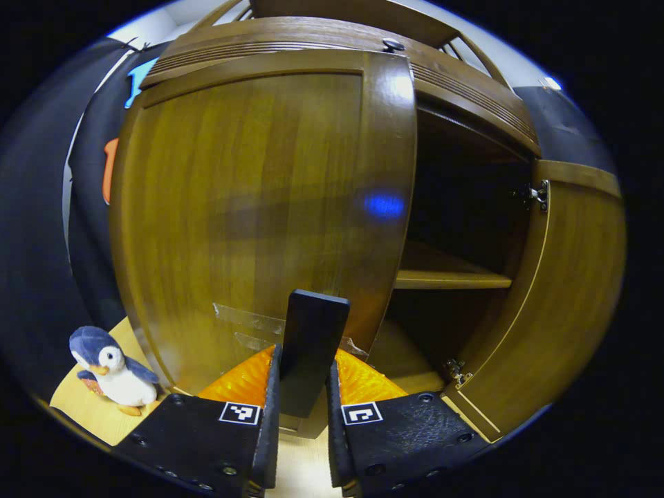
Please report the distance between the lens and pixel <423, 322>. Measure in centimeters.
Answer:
50.2 centimeters.
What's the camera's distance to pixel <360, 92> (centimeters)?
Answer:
10.4 centimeters.
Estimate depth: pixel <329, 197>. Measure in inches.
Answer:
4.8 inches.
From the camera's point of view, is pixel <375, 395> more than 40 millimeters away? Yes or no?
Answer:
Yes.
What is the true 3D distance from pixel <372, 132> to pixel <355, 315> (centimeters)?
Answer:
13.2 centimeters.
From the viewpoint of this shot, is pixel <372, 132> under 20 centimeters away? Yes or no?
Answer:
Yes.
